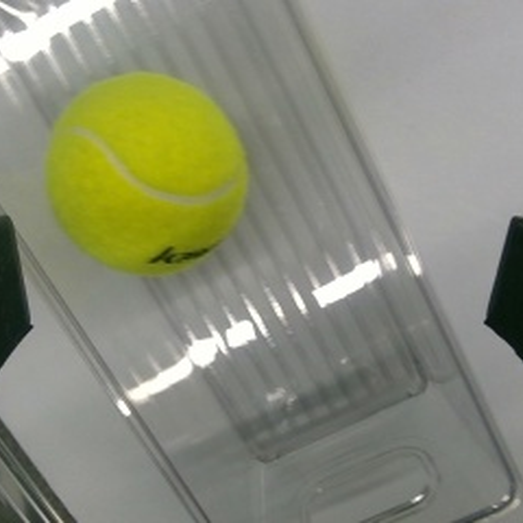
(1) 1 inch: is the tennis ball wider than that?
Solution: yes
